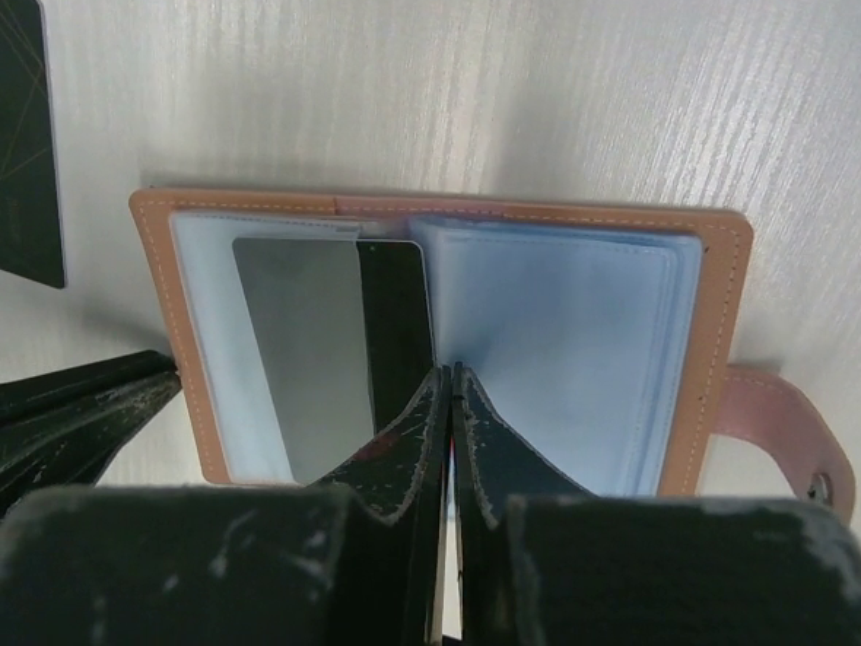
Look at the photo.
1. Suppose the image were accidentally flipped left-to-right. On which side of centre would the black card at column 31, row 226 then be, left or right?
right
2. Which side edge of the image is the black card at column 31, row 226 not close to, right or left?
right
